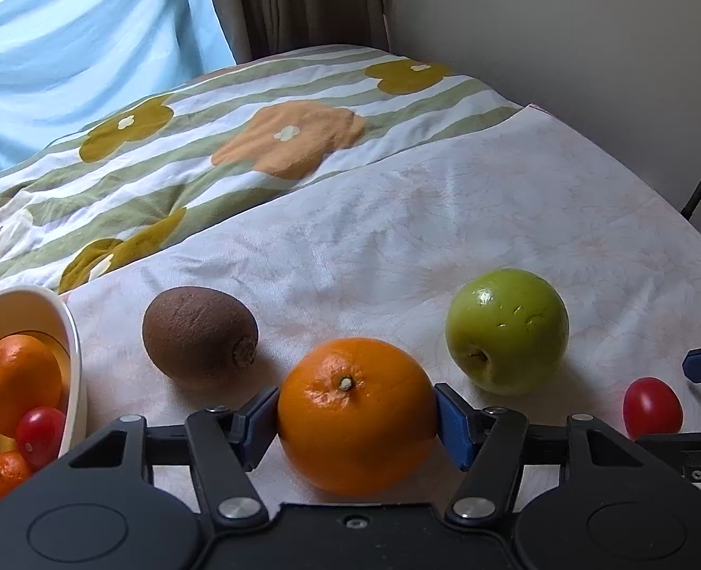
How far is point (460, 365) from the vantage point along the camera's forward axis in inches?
6.43

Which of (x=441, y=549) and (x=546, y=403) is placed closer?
(x=441, y=549)

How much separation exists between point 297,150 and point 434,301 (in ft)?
1.747

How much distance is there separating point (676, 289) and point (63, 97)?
1.594 metres

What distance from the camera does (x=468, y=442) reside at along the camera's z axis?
0.319 feet

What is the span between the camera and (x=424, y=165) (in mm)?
292

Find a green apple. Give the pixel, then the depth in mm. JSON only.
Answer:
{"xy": [507, 330], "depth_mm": 143}

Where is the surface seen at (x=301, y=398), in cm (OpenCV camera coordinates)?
(-1.6, 3.6, 12.4)

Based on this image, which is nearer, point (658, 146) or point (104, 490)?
point (104, 490)

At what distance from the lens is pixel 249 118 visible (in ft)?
2.521

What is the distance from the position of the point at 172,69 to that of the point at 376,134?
972 mm

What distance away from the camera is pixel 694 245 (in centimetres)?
21.1

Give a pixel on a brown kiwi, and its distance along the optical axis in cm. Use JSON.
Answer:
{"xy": [200, 331], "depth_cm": 16.8}

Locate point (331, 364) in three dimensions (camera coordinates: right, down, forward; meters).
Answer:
(-0.006, 0.026, 0.129)

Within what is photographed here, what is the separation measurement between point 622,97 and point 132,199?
3.198 ft

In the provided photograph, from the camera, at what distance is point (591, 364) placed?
0.172 metres

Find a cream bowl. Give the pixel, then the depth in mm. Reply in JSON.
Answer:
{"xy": [70, 338], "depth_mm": 163}

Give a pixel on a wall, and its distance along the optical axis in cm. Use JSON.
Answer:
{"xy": [579, 13], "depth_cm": 58.5}

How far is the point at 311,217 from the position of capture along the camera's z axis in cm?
25.5

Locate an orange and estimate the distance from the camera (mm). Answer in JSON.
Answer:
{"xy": [357, 413], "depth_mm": 117}

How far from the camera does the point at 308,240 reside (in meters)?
0.240

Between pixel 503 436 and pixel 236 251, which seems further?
pixel 236 251
